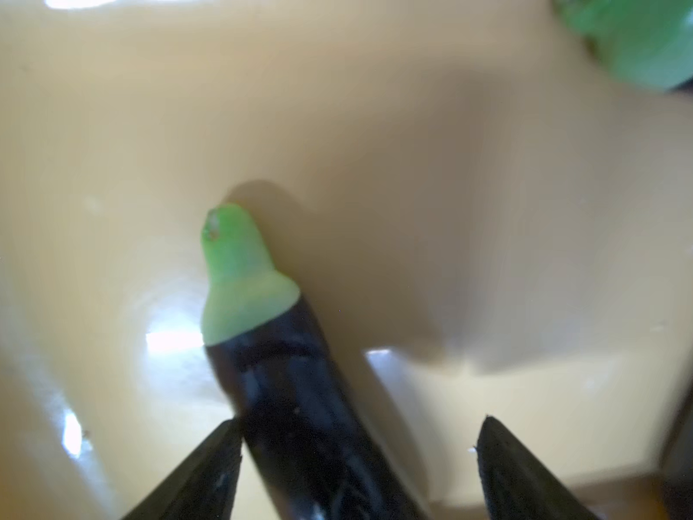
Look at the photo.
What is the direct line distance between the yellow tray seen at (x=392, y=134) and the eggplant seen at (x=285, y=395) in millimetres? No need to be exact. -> 71 mm
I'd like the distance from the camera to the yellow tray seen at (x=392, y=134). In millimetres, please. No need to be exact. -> 81 mm
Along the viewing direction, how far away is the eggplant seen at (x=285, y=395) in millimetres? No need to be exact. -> 75 mm
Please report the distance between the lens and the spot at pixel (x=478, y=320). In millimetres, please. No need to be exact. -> 103 mm
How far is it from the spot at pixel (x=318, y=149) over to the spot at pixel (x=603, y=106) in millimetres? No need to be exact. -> 84 mm
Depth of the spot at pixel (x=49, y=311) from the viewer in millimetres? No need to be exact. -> 87 mm
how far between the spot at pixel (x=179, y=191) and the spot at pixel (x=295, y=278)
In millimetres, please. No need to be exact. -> 38 mm
